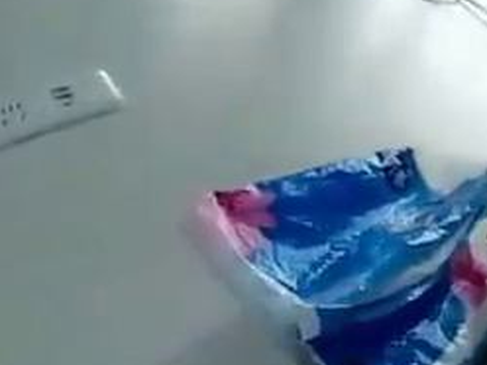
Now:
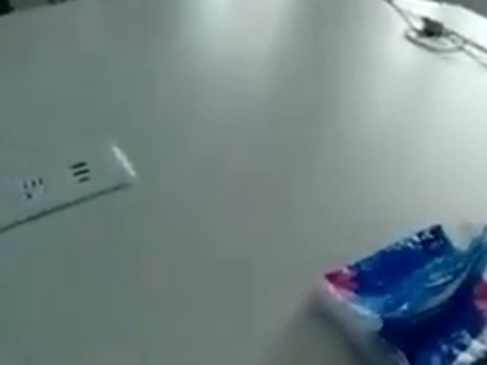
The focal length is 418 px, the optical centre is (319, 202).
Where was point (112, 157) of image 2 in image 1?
[99, 81]
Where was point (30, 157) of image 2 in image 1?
[7, 84]
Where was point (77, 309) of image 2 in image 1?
[53, 244]
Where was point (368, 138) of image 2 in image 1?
[366, 77]
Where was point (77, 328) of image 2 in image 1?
[53, 266]
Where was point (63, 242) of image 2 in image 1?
[40, 171]
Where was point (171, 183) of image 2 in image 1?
[160, 110]
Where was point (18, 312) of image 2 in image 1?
out of view
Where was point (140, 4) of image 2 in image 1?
out of view
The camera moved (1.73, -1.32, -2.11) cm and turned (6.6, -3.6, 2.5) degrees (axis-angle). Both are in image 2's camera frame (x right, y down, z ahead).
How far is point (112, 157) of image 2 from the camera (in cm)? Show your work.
In image 1: (99, 81)
Lens distortion: too large to triangulate
Depth ≈ 31.9 cm
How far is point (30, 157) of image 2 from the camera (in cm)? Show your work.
In image 1: (7, 84)
Lens distortion: too large to triangulate
Depth ≈ 29.3 cm
